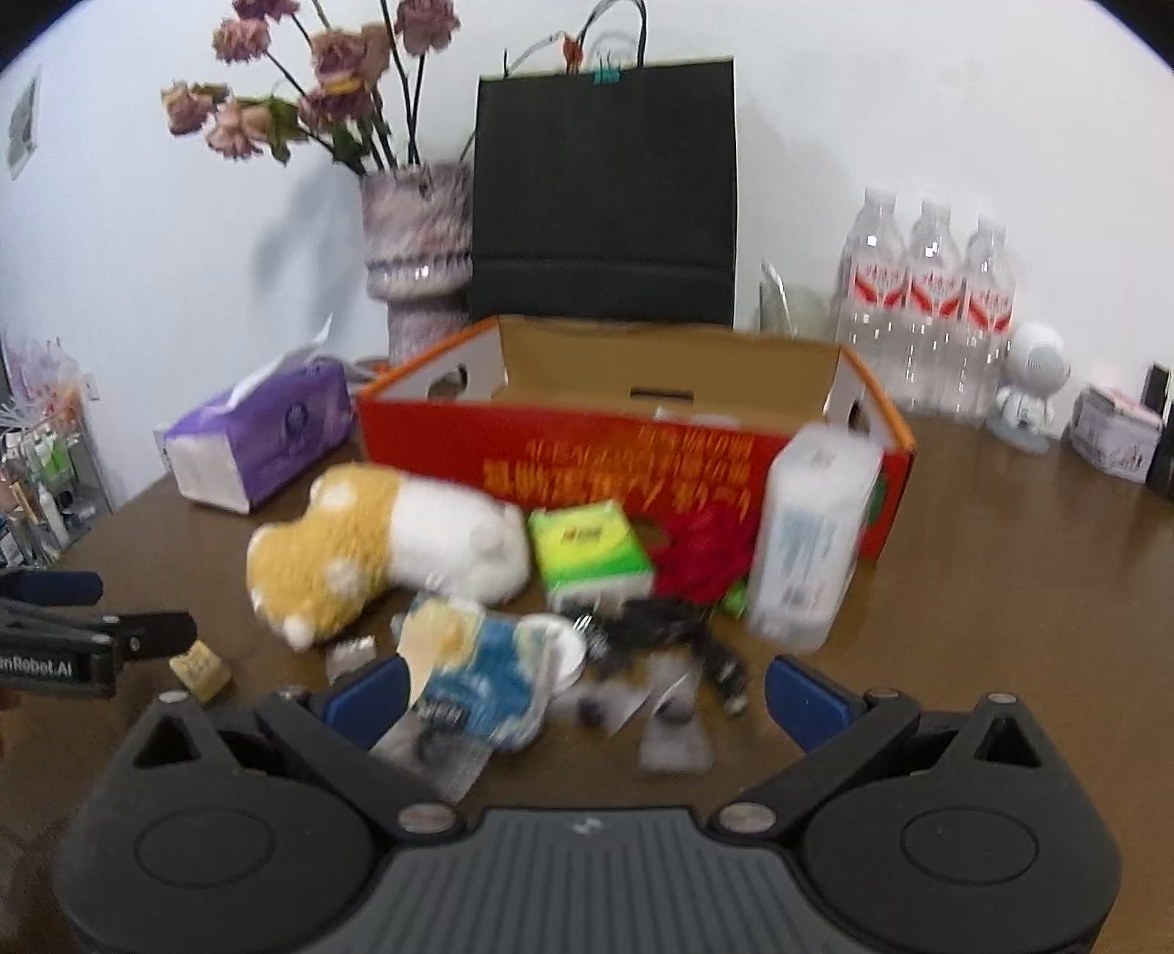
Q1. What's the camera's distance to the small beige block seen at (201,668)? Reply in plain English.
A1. The small beige block seen at (201,668) appears at a camera distance of 20.0 cm.

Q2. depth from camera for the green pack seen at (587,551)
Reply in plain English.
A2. From the lens, the green pack seen at (587,551) is about 26.3 cm away.

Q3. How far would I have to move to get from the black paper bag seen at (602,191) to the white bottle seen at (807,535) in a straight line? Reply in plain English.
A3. distance from the black paper bag seen at (602,191) to the white bottle seen at (807,535) is roughly 38.3 cm

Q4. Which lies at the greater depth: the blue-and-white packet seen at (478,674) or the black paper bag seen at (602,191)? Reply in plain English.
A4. From the camera's viewpoint, the farther of the blue-and-white packet seen at (478,674) and the black paper bag seen at (602,191) is the black paper bag.

